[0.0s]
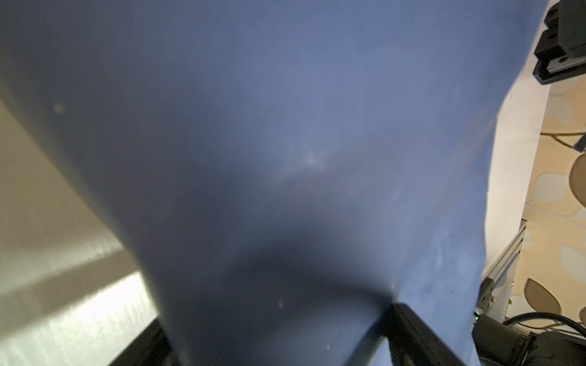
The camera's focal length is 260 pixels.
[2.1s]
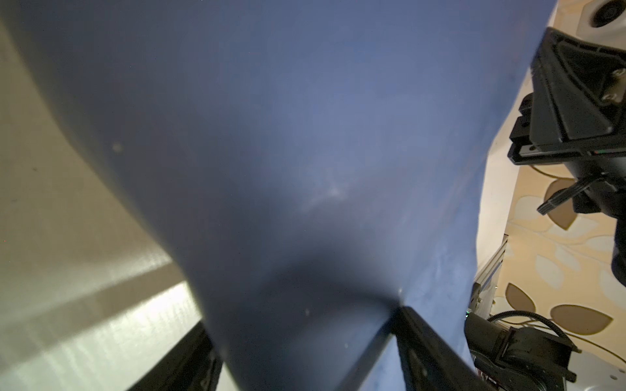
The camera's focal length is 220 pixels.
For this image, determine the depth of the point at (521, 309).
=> Roughly 0.600 meters
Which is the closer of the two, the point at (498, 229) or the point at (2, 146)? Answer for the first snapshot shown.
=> The point at (2, 146)
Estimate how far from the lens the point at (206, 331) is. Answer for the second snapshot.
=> Roughly 0.077 meters
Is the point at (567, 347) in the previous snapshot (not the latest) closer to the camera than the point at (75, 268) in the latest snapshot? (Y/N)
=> N
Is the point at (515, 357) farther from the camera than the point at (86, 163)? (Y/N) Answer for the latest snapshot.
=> Y
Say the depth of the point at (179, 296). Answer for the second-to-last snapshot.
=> Roughly 0.068 meters
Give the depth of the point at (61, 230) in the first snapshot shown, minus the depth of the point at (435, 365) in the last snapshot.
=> 0.026 meters
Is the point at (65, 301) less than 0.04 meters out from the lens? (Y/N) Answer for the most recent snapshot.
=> N
